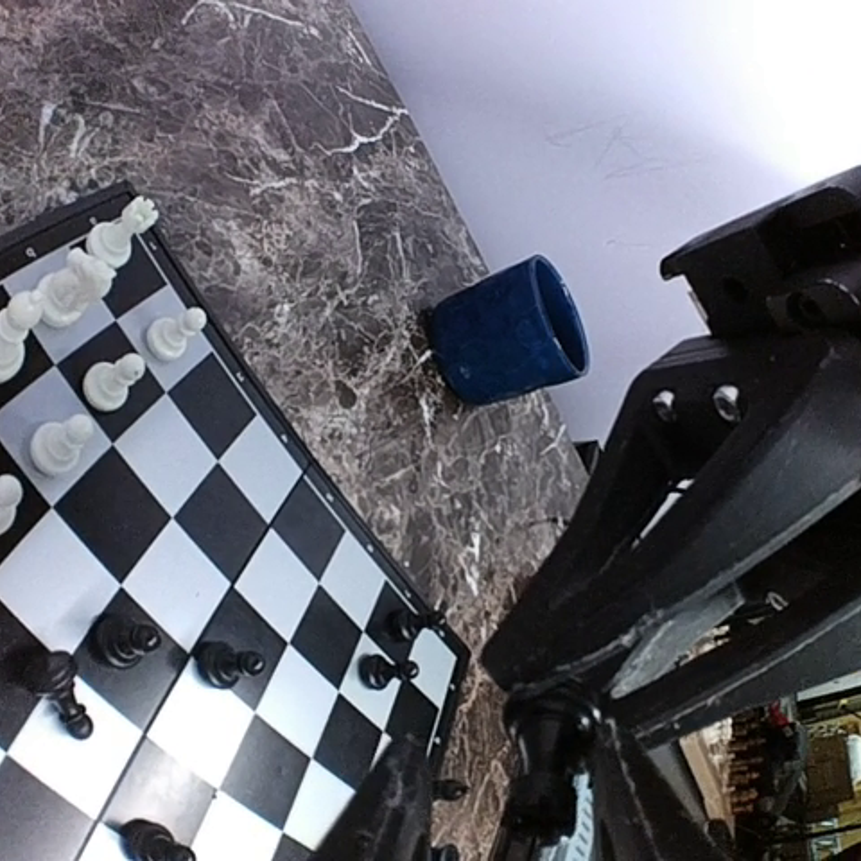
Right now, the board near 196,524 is 146mm from the gripper tips.
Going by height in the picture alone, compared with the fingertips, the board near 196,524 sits higher.
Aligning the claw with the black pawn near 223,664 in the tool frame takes 90mm left and 50mm down.
